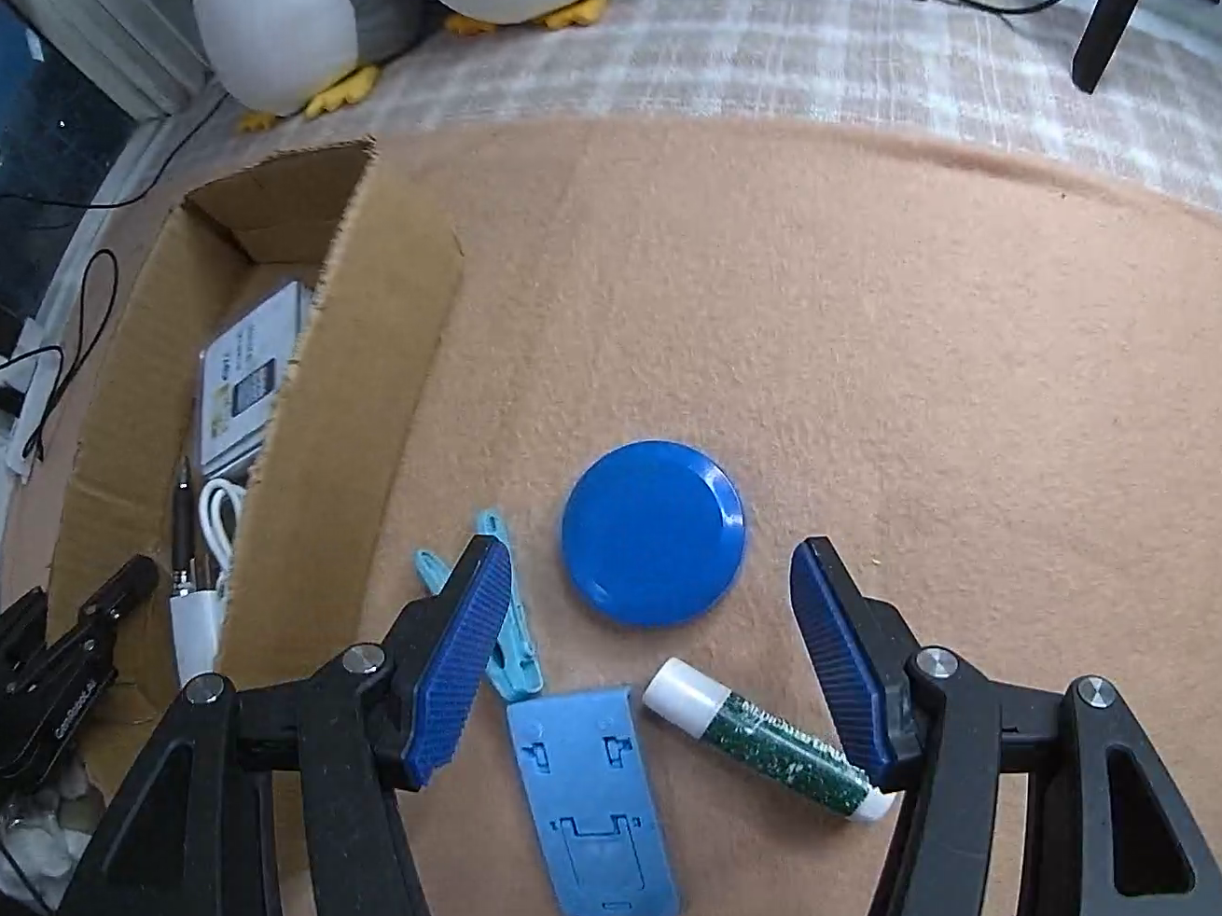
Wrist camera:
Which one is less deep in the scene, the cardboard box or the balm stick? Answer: the balm stick
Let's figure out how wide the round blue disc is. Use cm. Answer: about 4.9 cm
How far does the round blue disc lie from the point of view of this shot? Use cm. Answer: about 14.8 cm
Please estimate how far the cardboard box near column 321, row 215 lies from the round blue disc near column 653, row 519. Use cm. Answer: about 18.1 cm
